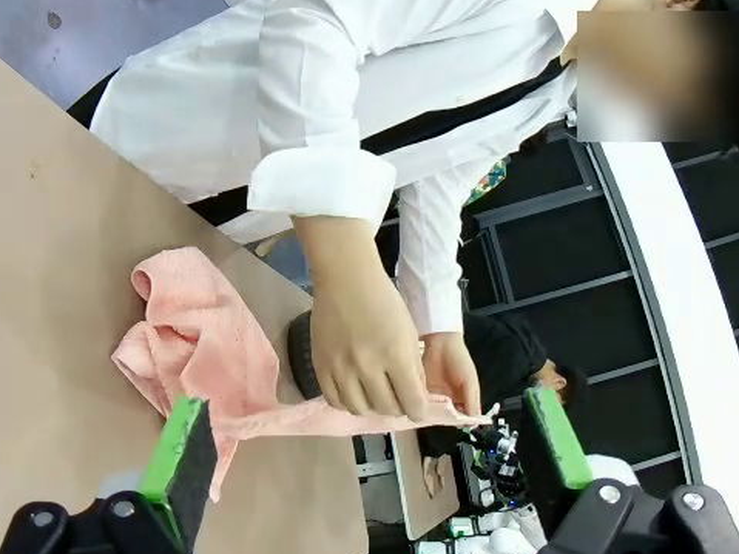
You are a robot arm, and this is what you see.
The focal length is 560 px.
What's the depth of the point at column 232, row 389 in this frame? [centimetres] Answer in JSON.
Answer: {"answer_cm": 75}
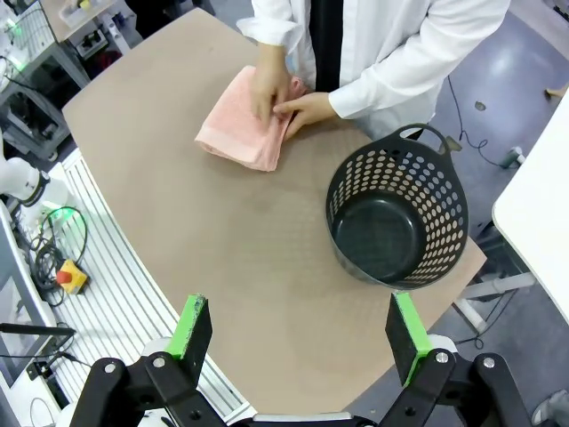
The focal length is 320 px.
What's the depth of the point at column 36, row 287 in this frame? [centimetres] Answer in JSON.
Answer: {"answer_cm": 84}
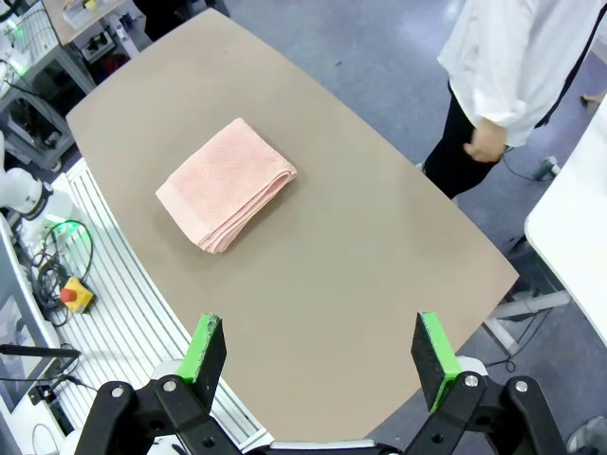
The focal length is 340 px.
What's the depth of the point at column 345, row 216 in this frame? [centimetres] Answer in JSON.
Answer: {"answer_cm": 70}
